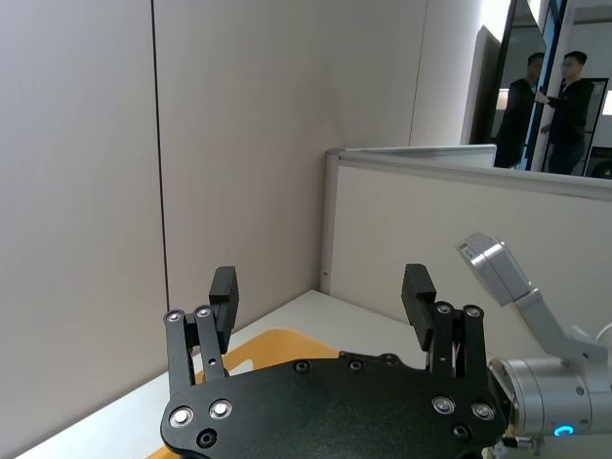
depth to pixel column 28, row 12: 15.2 inches
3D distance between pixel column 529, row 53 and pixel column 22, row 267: 134.5 inches
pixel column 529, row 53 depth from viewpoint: 112.2 inches
